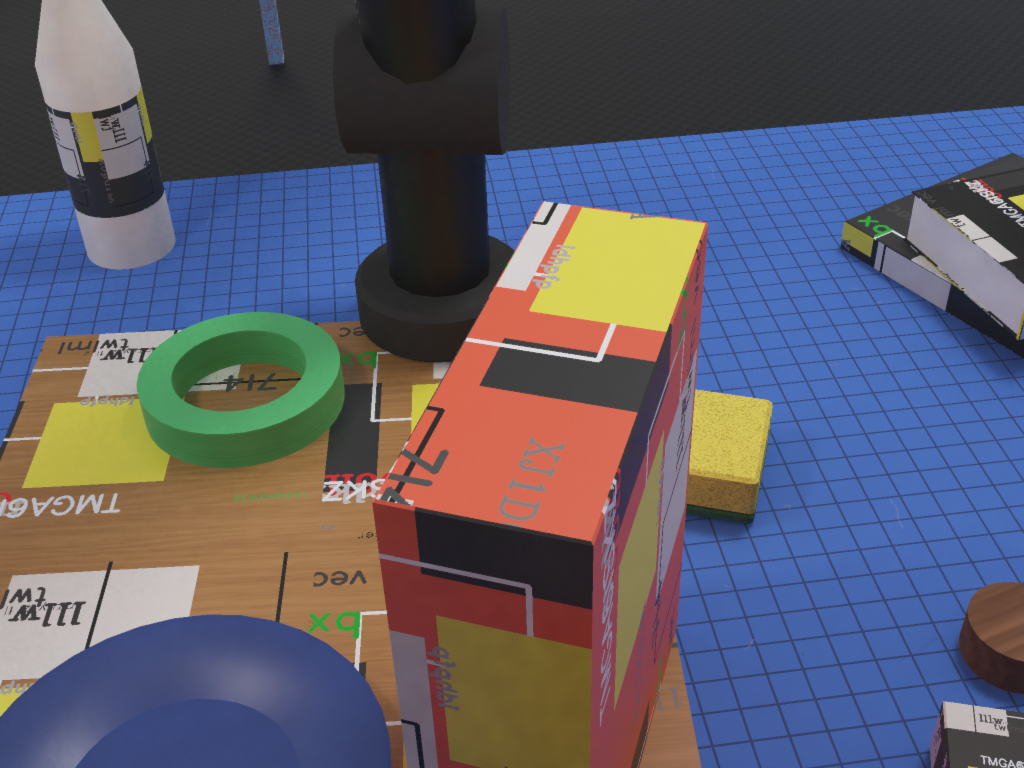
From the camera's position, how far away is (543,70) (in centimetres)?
328.2

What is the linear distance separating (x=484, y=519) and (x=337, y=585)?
0.971 ft

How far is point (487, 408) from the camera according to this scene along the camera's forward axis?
1.220ft

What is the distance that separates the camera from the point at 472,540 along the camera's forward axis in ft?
1.114

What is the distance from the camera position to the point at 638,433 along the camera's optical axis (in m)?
0.371

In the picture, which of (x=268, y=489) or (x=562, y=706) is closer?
(x=562, y=706)

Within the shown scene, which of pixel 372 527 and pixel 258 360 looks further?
pixel 258 360

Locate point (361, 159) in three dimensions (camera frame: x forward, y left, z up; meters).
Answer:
(2.922, 0.349, 0.521)

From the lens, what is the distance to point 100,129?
78.9 centimetres

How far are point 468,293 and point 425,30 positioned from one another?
17.2 centimetres

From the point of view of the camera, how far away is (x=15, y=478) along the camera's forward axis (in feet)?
2.238

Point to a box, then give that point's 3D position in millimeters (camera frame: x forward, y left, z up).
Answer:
(549, 503), at (339, -10, -32)

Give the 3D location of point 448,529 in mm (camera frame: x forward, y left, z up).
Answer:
(340, 17, -39)

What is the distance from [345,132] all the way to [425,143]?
4.3cm

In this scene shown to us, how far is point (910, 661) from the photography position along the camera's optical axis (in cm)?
57.0

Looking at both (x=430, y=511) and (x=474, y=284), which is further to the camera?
(x=474, y=284)

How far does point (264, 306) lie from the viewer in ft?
2.659

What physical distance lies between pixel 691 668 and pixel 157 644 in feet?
0.793
